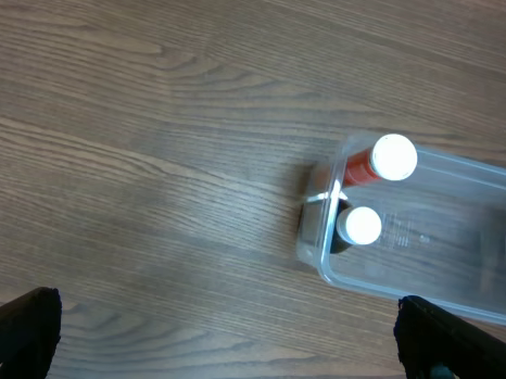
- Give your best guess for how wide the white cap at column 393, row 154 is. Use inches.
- 1.3 in
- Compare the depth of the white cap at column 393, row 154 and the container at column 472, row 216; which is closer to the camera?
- The white cap
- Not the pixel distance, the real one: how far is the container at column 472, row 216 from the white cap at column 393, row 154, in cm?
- 24.1 cm
